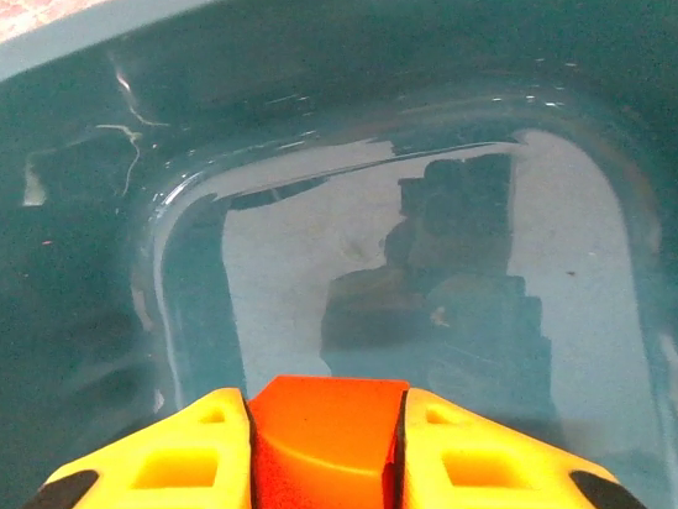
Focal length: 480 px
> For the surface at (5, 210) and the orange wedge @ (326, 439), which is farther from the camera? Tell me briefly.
The surface at (5, 210), I'd say.
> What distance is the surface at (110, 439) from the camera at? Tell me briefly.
12.6 cm or so.
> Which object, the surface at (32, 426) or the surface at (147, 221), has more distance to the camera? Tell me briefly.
The surface at (147, 221) lies farther out.
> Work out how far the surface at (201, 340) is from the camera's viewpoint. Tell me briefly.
It's about 14.0 cm away.
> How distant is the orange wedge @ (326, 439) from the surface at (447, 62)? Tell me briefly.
Roughly 7.7 cm in a straight line.
